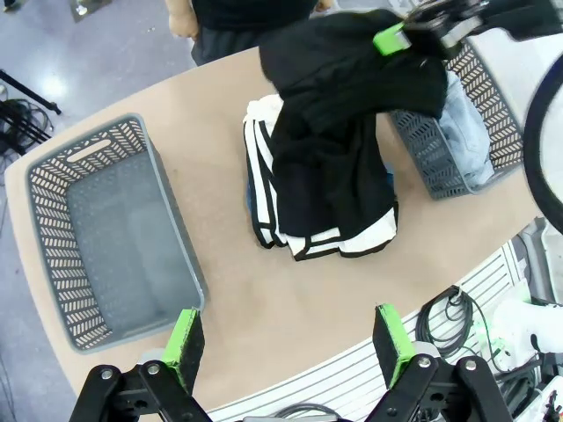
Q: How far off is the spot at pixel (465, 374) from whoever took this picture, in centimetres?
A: 7.8 cm
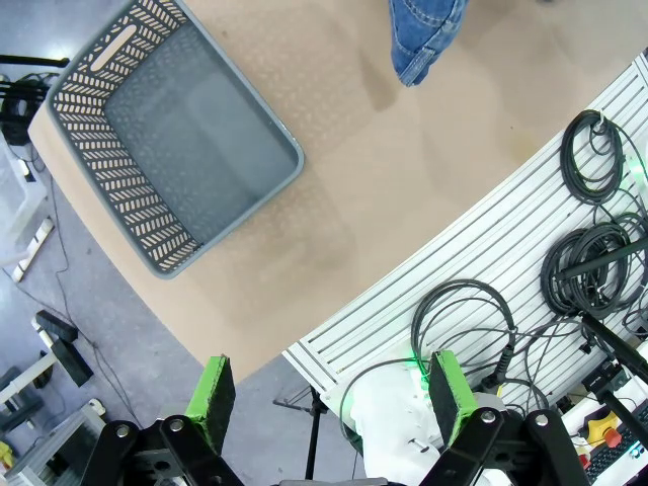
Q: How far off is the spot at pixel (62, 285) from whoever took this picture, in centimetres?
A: 153.2 cm
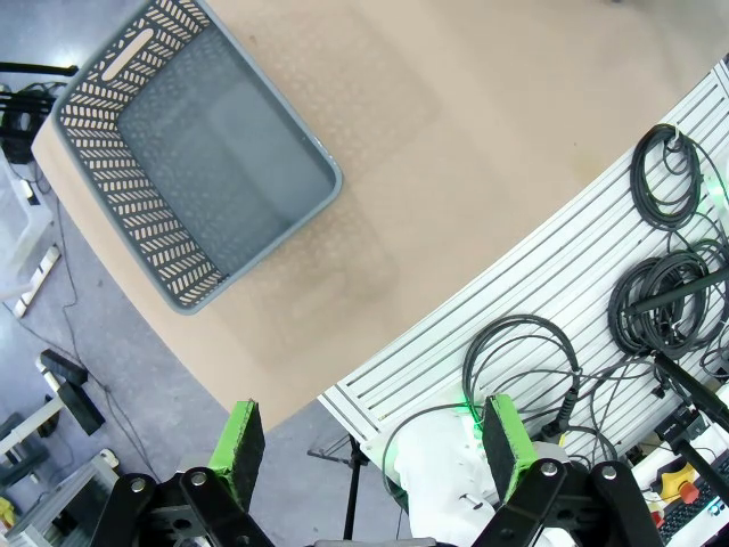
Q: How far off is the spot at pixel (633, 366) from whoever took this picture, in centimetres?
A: 64.7 cm
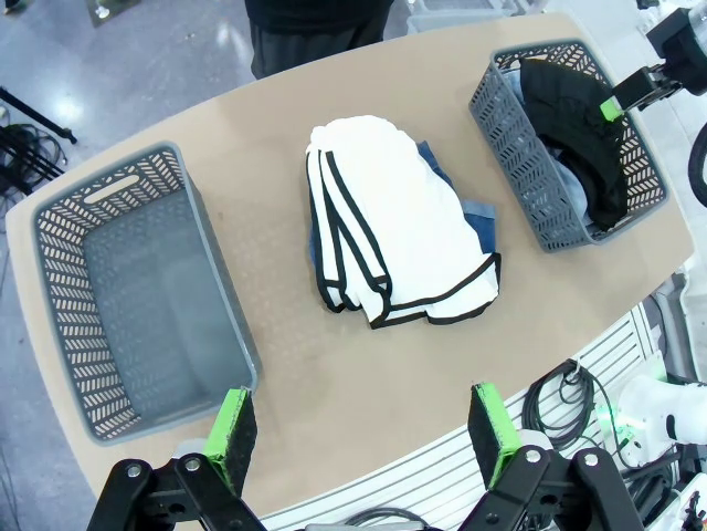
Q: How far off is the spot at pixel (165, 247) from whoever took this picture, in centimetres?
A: 51.5 cm
